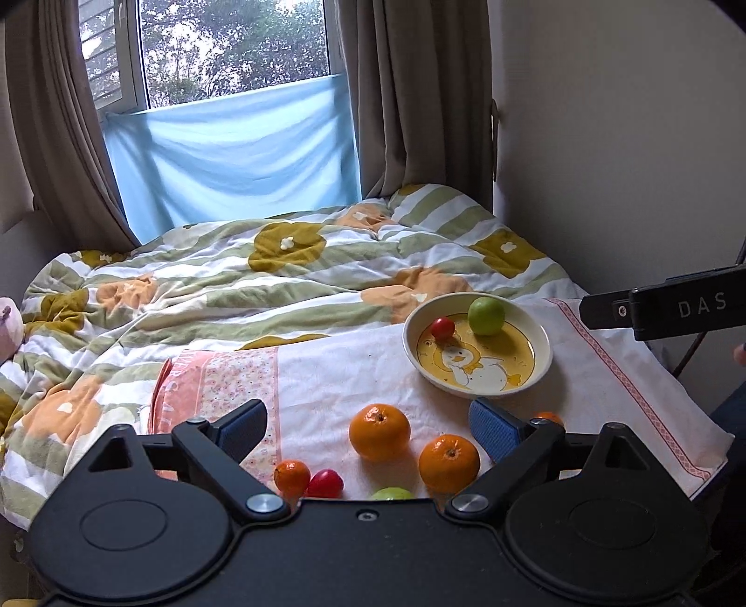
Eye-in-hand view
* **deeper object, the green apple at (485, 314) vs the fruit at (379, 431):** The green apple
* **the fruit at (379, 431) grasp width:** 0.059 metres
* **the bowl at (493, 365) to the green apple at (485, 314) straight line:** 0.070 metres
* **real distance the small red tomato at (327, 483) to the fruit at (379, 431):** 0.070 metres
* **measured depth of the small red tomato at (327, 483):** 0.300 metres
